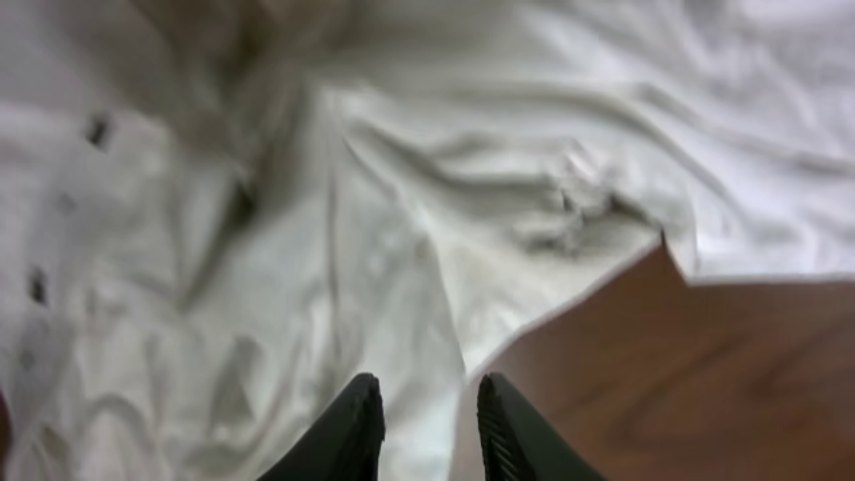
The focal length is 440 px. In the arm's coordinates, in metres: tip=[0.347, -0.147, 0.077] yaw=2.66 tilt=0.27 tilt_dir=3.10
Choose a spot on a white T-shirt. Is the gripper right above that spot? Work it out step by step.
White T-shirt: at (402, 201)
Where the gripper would land: (378, 261)
Error right in the picture ≈ 0.009 m
Error up in the picture ≈ 0.023 m
Picture right, in the arm's axes = (cos(yaw), sin(yaw)) = (cos(2.66), sin(2.66)) = (-0.886, 0.463)
Picture up, in the arm's axes = (-sin(yaw), cos(yaw)) = (-0.463, -0.886)
Move = error right × picture right + error up × picture up = 0.009 × (-0.886, 0.463) + 0.023 × (-0.463, -0.886) = (-0.019, -0.016) m
Target = tip + move = (0.347, -0.147) + (-0.019, -0.016) = (0.328, -0.163) m
Length of the move = √((-0.019)² + (-0.016)²) = 0.025 m
Lined up (within 0.02 m)? 0.025 ≥ 0.02, so no
